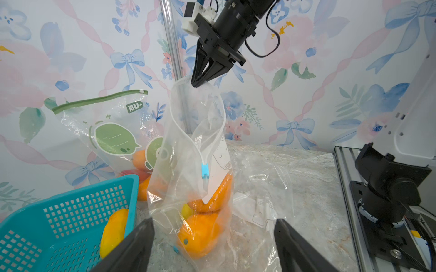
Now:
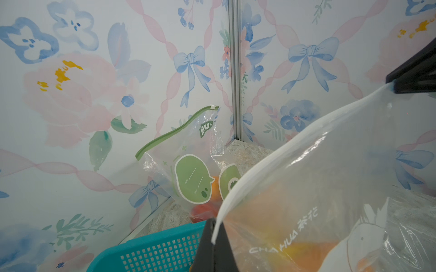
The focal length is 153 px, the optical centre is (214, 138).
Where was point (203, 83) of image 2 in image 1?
[144, 80]
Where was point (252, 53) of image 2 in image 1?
[188, 57]
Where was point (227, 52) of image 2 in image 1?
[167, 57]
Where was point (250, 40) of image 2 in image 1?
[185, 47]
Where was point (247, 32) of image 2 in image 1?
[182, 41]
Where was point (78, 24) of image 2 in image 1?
[11, 19]
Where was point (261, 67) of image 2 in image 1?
hidden
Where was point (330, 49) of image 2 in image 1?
hidden
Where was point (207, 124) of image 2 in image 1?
[136, 103]
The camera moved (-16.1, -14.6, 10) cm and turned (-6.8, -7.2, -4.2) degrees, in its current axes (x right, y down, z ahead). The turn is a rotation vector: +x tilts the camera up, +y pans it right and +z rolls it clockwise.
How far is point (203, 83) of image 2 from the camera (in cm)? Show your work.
Same point in image 1: (144, 80)
Lens distortion: small
With the camera's turn undone = (144, 80) rotated by (6.8, 7.2, 4.2) degrees = (168, 57)
Parallax in x = 168 - 203 = -35 px
Pixels from centre = 168 - 214 = -46 px
Depth = (focal length * move right - pixels from centre * move ahead) / parallax = (153 * (-16.1) - (-46) * 10) / (-35) = (-2463.3 - (-460)) / (-35) = -2003.3 / (-35) = 57.2 cm
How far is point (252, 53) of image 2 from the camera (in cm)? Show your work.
Same point in image 1: (188, 57)
Lens distortion: small, but non-square pixels can throw off triangulation
Depth by eye ≈ 63.0 cm
